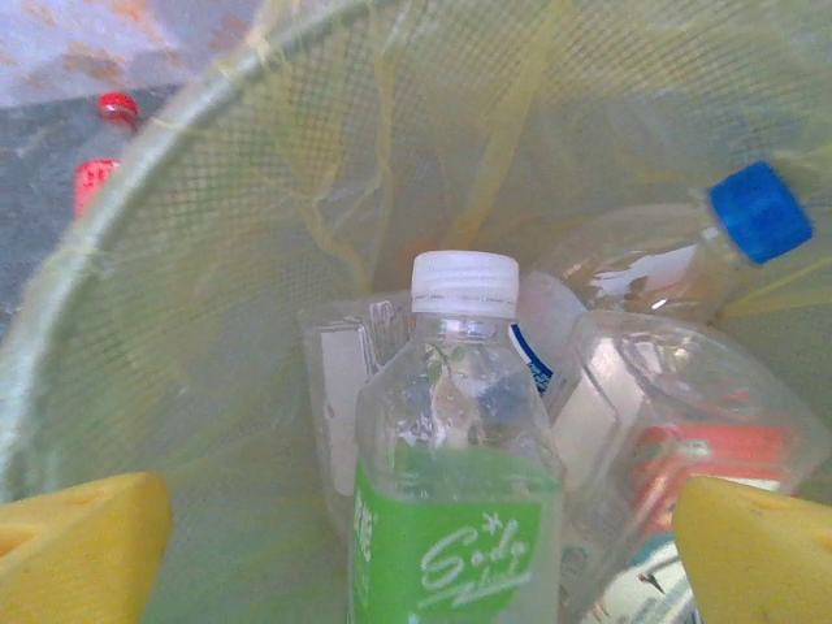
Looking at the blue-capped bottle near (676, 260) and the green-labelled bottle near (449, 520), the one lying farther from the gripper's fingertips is the blue-capped bottle.
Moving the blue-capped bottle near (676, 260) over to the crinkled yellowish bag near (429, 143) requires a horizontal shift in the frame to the left.
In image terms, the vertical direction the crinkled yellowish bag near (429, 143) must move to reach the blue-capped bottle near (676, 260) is down.
